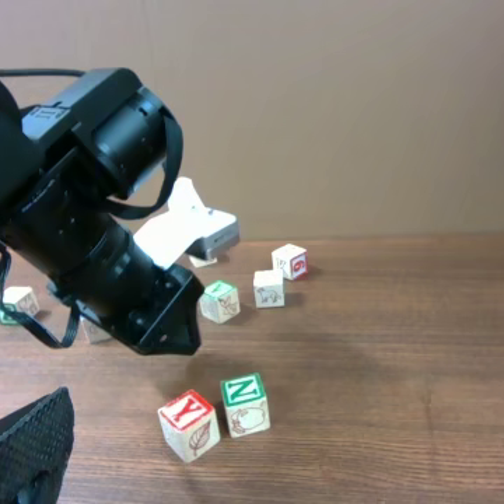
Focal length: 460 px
[INFO] the green-printed cube seen at <245, 399> left or right of hand: Left
[INFO] forward distance from the fingertips along the tool axis to the green-printed cube seen at <245, 399>: 178 mm
